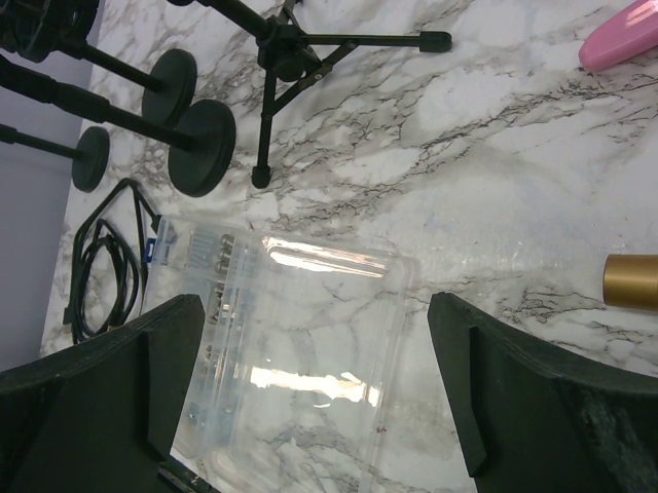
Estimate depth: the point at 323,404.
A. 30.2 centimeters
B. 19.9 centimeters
A
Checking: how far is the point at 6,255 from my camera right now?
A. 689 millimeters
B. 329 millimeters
A
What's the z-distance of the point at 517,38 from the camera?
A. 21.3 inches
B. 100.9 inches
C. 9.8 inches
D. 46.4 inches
C
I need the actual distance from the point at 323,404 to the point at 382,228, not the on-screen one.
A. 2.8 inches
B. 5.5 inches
B
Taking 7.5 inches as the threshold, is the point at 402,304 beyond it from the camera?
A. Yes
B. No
A
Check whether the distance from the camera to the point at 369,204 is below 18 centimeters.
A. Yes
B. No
B
